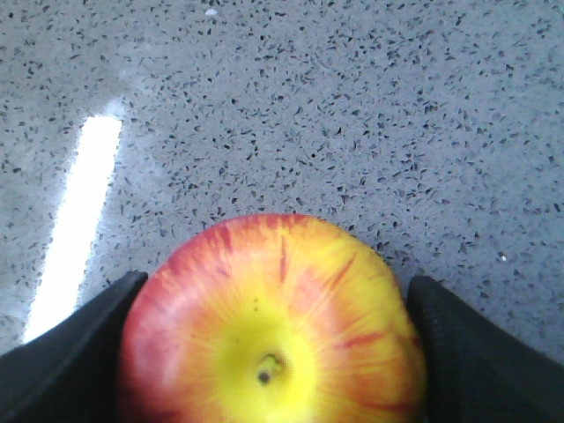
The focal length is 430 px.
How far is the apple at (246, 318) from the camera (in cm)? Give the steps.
Real span ≈ 5.9 cm
Edge pixels: (127, 318), (408, 318)
Span in the image = 408 - 127 = 281 px
Distance from the camera = focal length * real span / span in the image = 430 * 5.9 / 281 = 9.0 cm
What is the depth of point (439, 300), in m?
0.096
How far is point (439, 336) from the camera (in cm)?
8.9
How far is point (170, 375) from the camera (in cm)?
8.4
